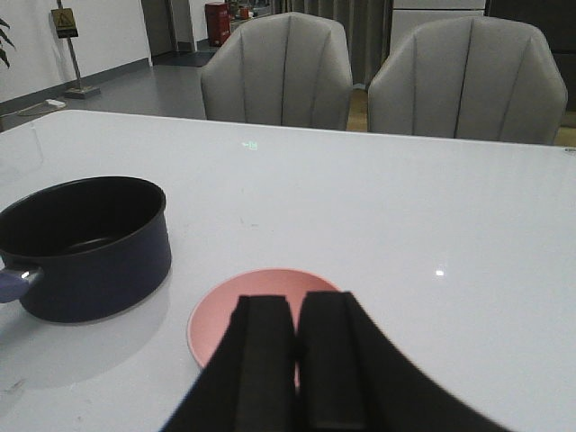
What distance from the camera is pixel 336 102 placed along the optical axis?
126.3 centimetres

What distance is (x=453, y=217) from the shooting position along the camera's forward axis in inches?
23.57

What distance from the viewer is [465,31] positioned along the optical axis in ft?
3.92

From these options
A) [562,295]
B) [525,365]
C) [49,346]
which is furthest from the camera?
[562,295]

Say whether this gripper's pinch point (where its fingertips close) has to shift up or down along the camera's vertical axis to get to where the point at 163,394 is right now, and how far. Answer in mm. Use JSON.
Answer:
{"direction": "down", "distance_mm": 124}

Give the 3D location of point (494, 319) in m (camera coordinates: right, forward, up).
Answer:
(0.201, 0.431, -0.109)

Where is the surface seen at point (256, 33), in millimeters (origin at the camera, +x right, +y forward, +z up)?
(-89, 1387, 535)

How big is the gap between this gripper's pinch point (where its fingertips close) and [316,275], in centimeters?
29.0

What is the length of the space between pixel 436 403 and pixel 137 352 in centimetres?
38.7

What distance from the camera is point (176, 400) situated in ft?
1.19

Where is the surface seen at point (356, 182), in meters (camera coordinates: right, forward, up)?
(0.113, 0.703, 0.037)

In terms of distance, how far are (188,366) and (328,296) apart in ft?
1.06

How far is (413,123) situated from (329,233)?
78.5 cm

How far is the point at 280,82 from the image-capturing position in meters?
1.41

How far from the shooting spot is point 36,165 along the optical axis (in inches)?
31.87

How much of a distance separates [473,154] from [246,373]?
789 mm

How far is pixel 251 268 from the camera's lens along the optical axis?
51.2 centimetres

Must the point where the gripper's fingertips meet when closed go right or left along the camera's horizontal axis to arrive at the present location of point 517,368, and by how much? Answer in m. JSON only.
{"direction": "right", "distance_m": 0.193}

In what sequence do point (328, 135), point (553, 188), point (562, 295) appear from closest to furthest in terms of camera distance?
1. point (562, 295)
2. point (553, 188)
3. point (328, 135)

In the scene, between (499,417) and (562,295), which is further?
(562,295)

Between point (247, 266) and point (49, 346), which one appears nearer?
point (49, 346)

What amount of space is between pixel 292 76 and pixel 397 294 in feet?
3.43

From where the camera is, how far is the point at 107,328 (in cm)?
43.4

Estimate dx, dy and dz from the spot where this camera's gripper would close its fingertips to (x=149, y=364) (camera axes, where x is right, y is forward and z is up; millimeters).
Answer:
(-123, 279, -108)

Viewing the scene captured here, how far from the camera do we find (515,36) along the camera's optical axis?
1.13 m

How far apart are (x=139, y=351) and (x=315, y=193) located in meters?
0.35
